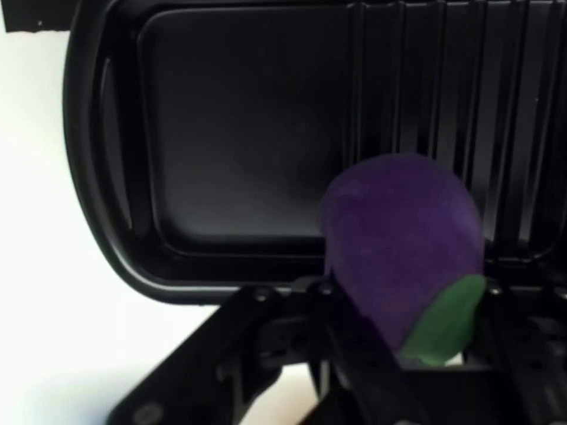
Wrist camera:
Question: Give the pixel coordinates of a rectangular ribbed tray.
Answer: (x=243, y=148)

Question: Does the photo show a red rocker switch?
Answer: Nope

